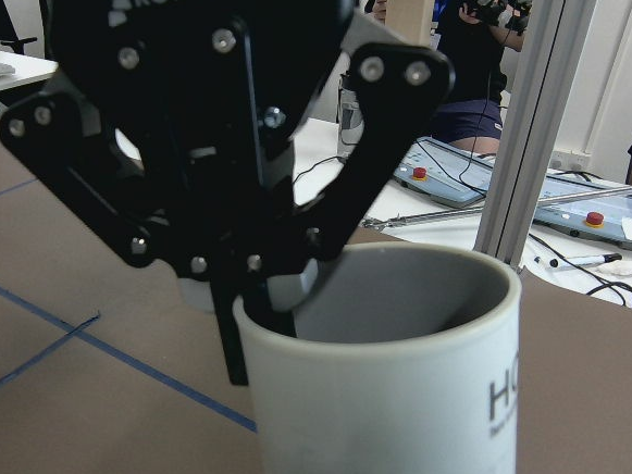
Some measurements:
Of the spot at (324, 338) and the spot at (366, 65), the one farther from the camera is the spot at (324, 338).
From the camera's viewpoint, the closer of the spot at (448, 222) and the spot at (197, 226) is the spot at (197, 226).
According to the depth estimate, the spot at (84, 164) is 15.0 cm from the camera.
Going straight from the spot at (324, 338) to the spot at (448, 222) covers 85.7 cm.
